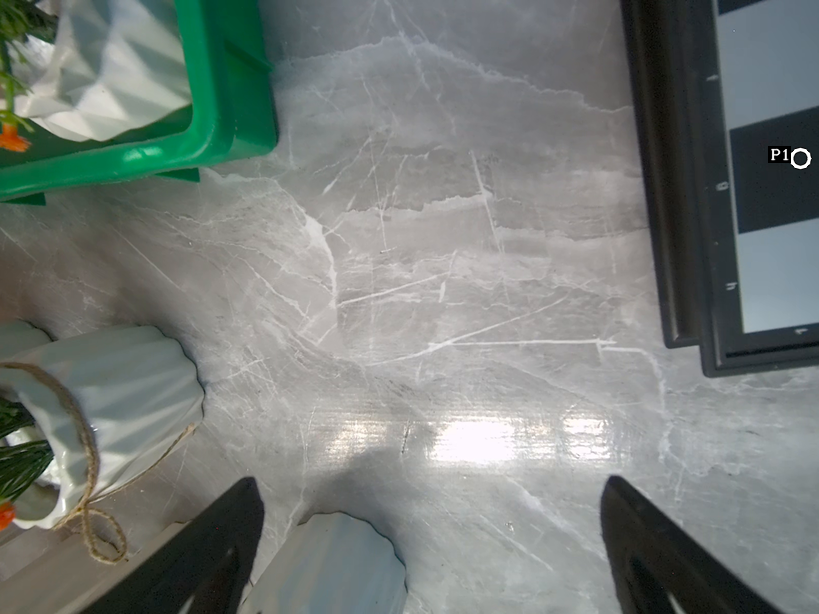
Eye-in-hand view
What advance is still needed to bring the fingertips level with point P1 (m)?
0.068 metres
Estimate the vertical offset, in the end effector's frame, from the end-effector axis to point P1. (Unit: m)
0.076 metres up
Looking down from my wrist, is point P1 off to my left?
nope
